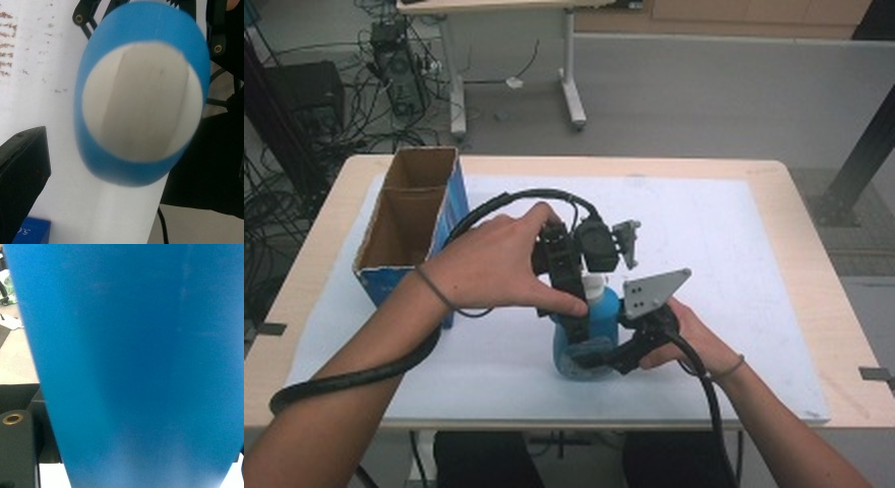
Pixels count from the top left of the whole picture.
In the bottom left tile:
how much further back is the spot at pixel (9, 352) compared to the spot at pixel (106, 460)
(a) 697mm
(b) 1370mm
(b)
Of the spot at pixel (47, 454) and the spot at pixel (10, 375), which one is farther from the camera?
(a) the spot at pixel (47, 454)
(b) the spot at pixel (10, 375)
(b)
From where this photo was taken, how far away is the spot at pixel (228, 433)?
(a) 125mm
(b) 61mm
(b)
